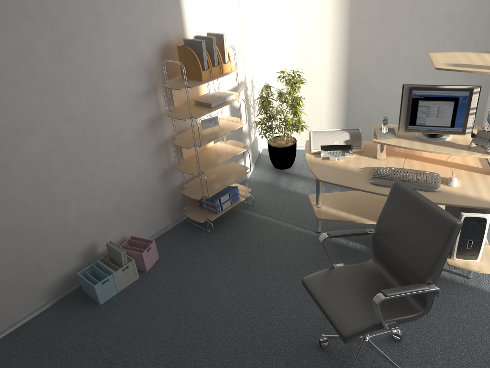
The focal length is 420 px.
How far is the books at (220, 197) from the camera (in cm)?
409.5
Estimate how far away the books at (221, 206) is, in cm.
411.7
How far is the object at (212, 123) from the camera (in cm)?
372.0
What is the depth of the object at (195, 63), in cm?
342.7
